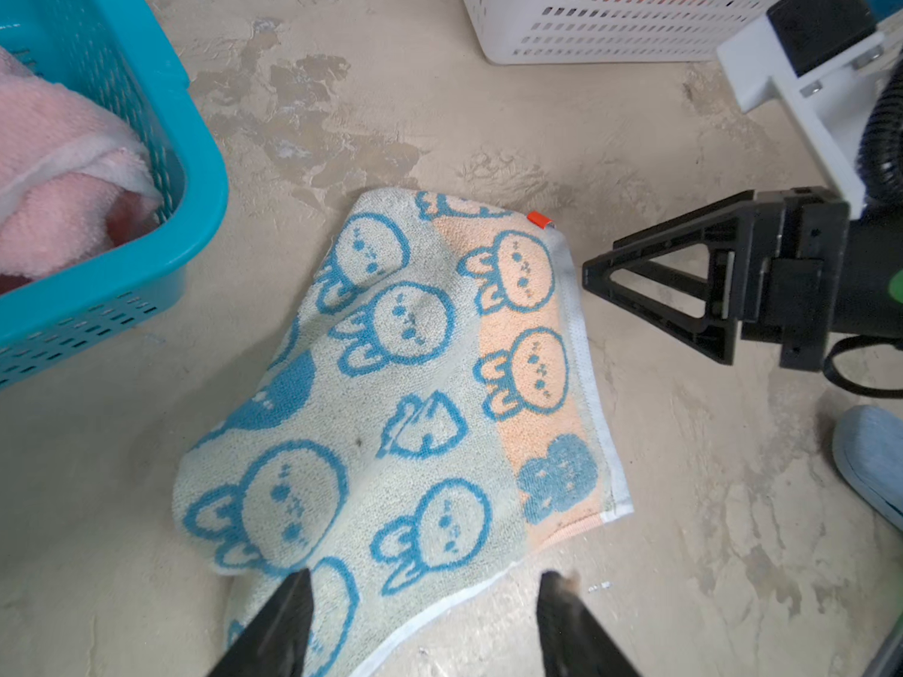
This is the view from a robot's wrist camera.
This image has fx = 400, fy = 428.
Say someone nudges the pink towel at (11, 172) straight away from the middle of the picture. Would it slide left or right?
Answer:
Left
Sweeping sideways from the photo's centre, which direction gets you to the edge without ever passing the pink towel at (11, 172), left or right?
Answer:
Right
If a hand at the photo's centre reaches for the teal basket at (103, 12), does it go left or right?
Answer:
Left
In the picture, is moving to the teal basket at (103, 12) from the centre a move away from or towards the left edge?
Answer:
Towards
